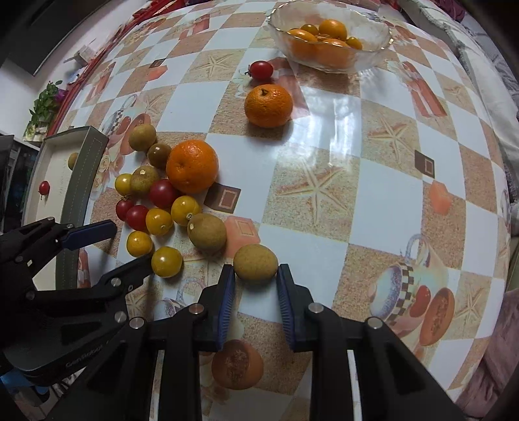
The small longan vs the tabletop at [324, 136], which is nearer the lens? small longan
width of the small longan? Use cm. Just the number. 3
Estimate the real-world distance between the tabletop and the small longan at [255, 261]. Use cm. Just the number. 11
